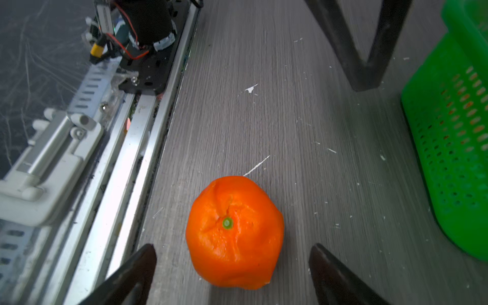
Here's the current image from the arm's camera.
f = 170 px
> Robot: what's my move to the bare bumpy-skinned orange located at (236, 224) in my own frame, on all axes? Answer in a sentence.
Relative to the jaws and in their own frame, the bare bumpy-skinned orange located at (236, 224) is 0 millimeters to the right, 5 millimeters up and 13 millimeters forward.
